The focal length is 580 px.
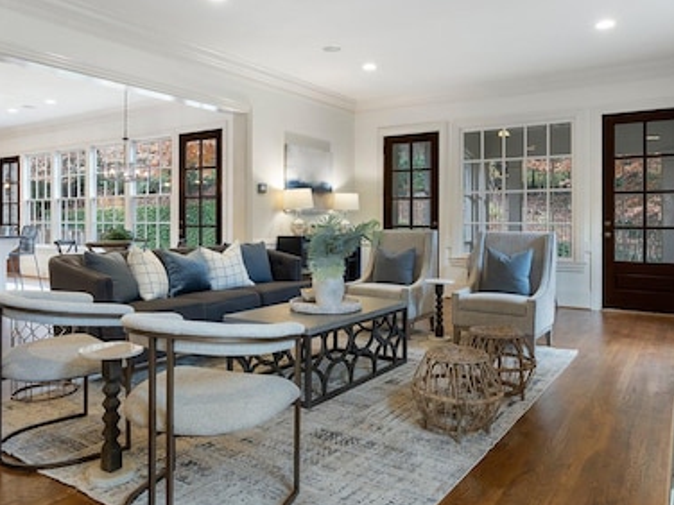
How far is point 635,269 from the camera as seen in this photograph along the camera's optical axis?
21.9ft

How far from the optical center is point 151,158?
8.46m

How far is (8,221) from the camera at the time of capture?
34.0 feet

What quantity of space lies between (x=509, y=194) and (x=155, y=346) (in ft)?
20.7

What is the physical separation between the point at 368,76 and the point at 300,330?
215 inches

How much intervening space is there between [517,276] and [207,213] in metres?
4.36

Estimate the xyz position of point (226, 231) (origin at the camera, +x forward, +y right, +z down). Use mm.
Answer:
(6955, -1352, -249)

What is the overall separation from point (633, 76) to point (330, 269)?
16.1 feet

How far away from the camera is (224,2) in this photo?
453 centimetres

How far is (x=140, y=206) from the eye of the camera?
864 centimetres

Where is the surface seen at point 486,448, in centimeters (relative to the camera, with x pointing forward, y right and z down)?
(263, 67, 89)

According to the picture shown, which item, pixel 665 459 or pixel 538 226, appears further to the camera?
pixel 538 226

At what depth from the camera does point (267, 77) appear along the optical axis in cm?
663

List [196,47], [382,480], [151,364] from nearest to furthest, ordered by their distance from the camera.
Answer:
[151,364] < [382,480] < [196,47]

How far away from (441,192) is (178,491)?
6200 millimetres

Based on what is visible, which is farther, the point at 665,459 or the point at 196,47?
the point at 196,47

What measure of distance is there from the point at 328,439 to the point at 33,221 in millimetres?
9218

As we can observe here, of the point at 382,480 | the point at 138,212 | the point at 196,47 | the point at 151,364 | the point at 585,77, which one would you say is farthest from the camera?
the point at 138,212

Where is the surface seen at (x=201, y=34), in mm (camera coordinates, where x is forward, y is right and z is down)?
(5265, -1250, -1996)

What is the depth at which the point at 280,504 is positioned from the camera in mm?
2038

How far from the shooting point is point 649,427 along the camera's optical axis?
2.94m

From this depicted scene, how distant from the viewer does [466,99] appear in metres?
7.56

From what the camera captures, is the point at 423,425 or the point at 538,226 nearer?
the point at 423,425
